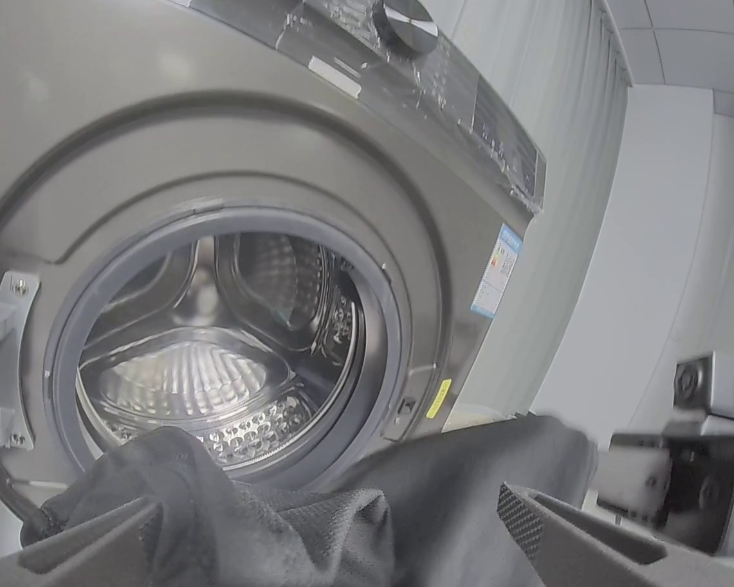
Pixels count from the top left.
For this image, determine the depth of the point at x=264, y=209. around 23 cm
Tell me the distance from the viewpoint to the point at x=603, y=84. around 183 cm
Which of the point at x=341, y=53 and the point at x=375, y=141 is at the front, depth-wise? the point at x=341, y=53
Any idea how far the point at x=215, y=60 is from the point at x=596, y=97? around 250 cm
